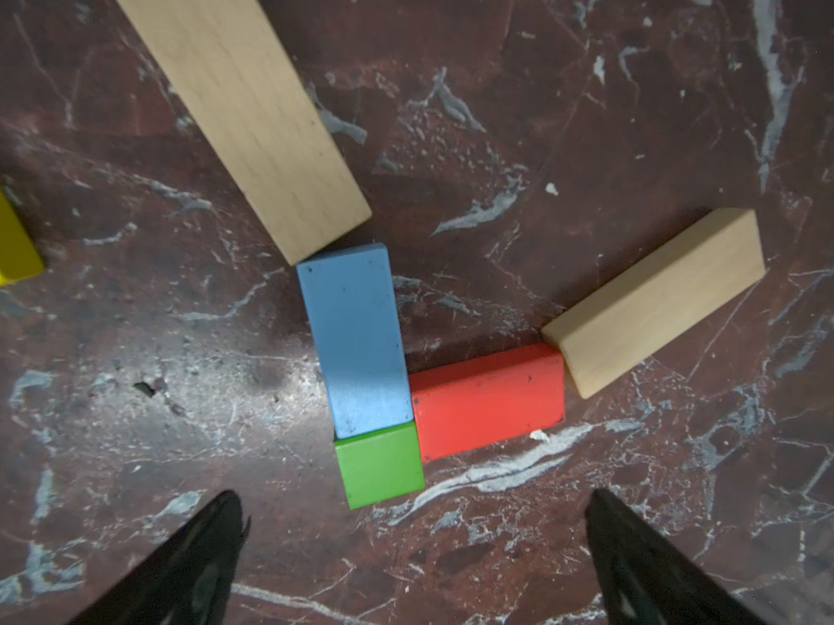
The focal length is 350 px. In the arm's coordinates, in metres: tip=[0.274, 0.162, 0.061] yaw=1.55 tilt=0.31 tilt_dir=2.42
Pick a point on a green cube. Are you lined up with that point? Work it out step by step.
Green cube: pixel (377, 457)
Going straight down, the gripper lands at: (395, 431)
Offset right in the picture ≈ -0.007 m
Offset up in the picture ≈ -0.010 m
Picture right, in the arm's axes = (cos(yaw), sin(yaw)) = (cos(1.55), sin(1.55)) = (0.021, 1.000)
Picture up, in the arm's axes = (-sin(yaw), cos(yaw)) = (-1.000, 0.021)
Move = offset right · picture right + offset up · picture up = -0.007 · (0.021, 1.000) + (-0.010) · (-1.000, 0.021) = (0.010, -0.007) m
Goal = tip + move = (0.274, 0.162) + (0.010, -0.007) = (0.284, 0.155) m
Length of the move = √(0.010² + (-0.007)²) = 0.012 m
Lined up (within 0.02 m)? 0.012 < 0.02, so yes
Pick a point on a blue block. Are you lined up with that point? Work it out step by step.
Blue block: pixel (346, 280)
Going straight down, the gripper lands at: (395, 431)
Offset right in the picture ≈ -0.016 m
Offset up in the picture ≈ 0.053 m
Picture right, in the arm's axes = (cos(yaw), sin(yaw)) = (cos(1.55), sin(1.55)) = (0.021, 1.000)
Picture up, in the arm's axes = (-sin(yaw), cos(yaw)) = (-1.000, 0.021)
Move = offset right · picture right + offset up · picture up = -0.016 · (0.021, 1.000) + 0.053 · (-1.000, 0.021) = (-0.053, -0.015) m
Goal = tip + move = (0.274, 0.162) + (-0.053, -0.015) = (0.221, 0.147) m
Length of the move = √((-0.053)² + (-0.015)²) = 0.055 m
Lined up (within 0.02 m)? 0.055 ≥ 0.02, so no
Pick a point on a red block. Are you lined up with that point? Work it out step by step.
Red block: pixel (485, 400)
Going straight down, the gripper lands at: (395, 431)
Offset right in the picture ≈ 0.035 m
Offset up in the picture ≈ 0.008 m
Picture right, in the arm's axes = (cos(yaw), sin(yaw)) = (cos(1.55), sin(1.55)) = (0.021, 1.000)
Picture up, in the arm's axes = (-sin(yaw), cos(yaw)) = (-1.000, 0.021)
Move = offset right · picture right + offset up · picture up = 0.035 · (0.021, 1.000) + 0.008 · (-1.000, 0.021) = (-0.007, 0.035) m
Goal = tip + move = (0.274, 0.162) + (-0.007, 0.035) = (0.267, 0.197) m
Length of the move = √((-0.007)² + 0.035²) = 0.036 m
Lined up (within 0.02 m)? 0.036 ≥ 0.02, so no
